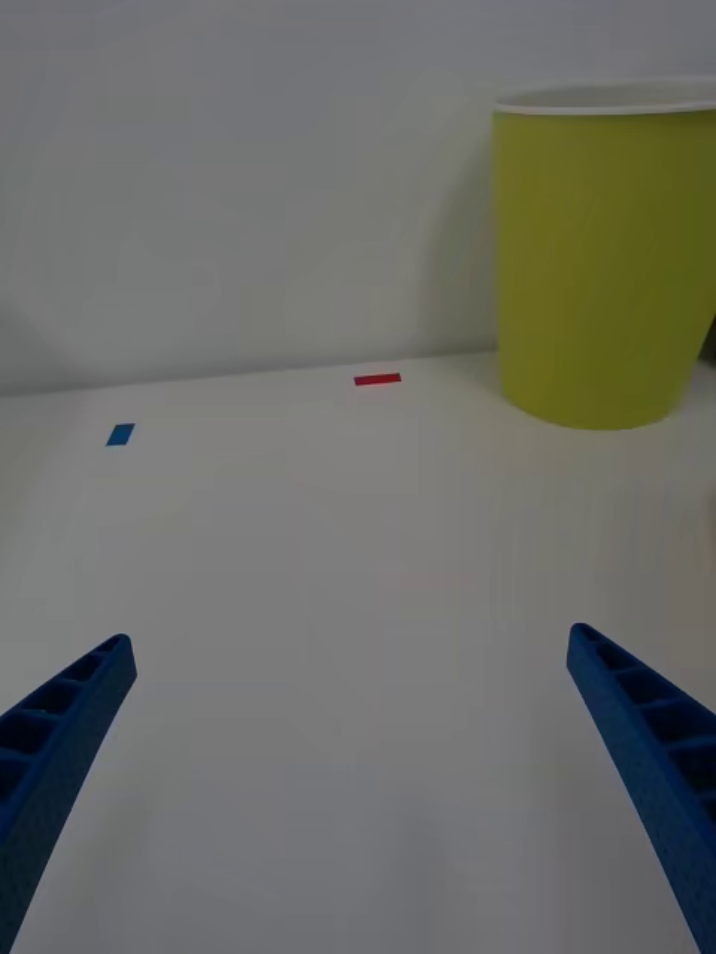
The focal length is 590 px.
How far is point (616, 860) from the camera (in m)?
0.225
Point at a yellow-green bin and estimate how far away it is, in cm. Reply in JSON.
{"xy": [606, 270], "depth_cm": 39.5}
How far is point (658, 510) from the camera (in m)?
0.394
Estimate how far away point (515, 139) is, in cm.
38.1
